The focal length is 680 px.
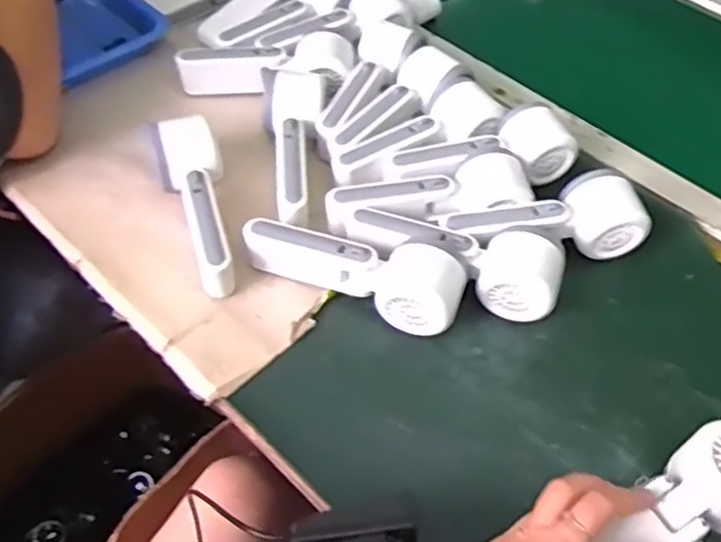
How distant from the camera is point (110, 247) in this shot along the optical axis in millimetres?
553

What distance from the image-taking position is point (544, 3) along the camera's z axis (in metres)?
0.976

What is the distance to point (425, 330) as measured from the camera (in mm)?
503

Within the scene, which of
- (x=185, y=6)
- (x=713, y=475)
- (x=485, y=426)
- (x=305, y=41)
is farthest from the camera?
(x=185, y=6)

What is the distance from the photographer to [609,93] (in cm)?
97.4

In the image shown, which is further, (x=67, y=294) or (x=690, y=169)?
(x=690, y=169)

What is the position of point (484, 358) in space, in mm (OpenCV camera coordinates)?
(93, 66, 513)

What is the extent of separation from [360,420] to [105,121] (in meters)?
0.380

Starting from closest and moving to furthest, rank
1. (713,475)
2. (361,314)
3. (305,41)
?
(713,475) < (361,314) < (305,41)

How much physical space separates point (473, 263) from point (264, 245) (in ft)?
0.530

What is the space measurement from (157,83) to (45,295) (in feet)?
0.886

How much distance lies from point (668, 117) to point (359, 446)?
71.9 cm

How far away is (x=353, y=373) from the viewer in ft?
1.639

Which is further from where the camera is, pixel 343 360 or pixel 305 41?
pixel 305 41

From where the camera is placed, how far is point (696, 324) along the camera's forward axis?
540mm

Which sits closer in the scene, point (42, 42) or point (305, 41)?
point (42, 42)

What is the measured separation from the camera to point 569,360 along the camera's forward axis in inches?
20.34

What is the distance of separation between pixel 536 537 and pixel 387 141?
13.59 inches

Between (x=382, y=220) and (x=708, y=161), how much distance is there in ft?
1.988

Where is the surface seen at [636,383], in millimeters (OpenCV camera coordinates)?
(204, 83, 504)

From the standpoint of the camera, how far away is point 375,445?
471 mm

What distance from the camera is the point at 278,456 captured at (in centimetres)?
46.6

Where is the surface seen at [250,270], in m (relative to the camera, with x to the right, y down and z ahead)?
(-0.088, 0.000, 0.546)
